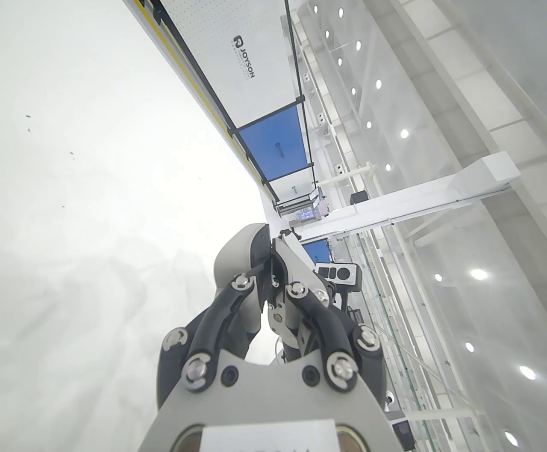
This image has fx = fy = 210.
point (150, 386) z-depth = 0.5 feet.
measured depth of point (461, 138) = 10.1 feet.
point (119, 65) observed depth = 0.8 feet.
point (416, 34) z-depth = 10.4 feet.
depth of point (210, 22) = 5.1 feet.
camera range to point (371, 221) = 12.4 feet.
point (364, 90) distance to camera = 14.5 feet.
